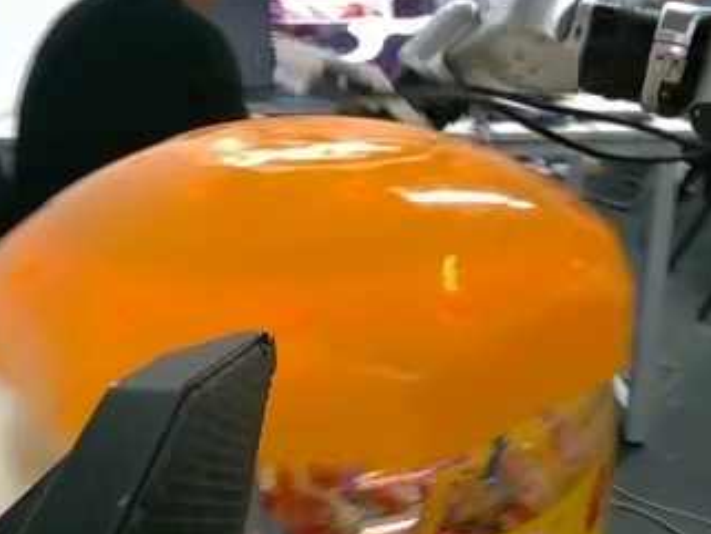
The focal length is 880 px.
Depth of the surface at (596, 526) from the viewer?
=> 17.8 cm
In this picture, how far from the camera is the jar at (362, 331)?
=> 13.9 cm
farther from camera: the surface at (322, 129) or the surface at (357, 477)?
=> the surface at (322, 129)
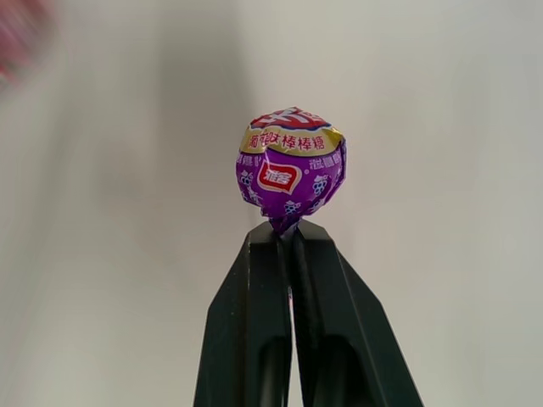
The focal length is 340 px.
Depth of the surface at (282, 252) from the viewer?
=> 7.9 cm
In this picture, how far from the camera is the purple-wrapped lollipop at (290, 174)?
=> 8.1 cm
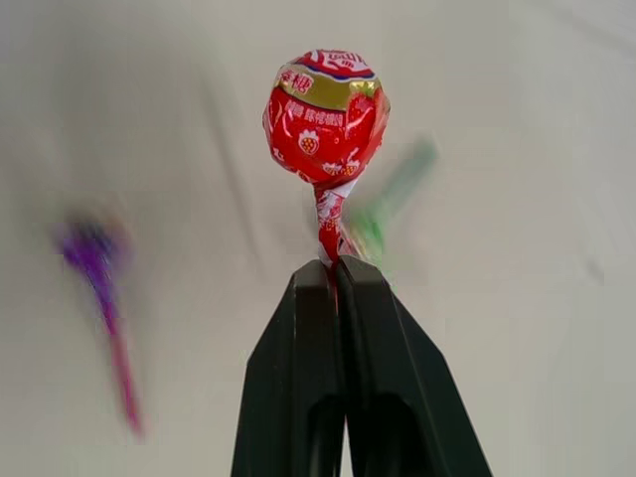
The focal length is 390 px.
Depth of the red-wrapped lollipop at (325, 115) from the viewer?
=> 8.3 cm
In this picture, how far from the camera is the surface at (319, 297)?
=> 7.6 cm
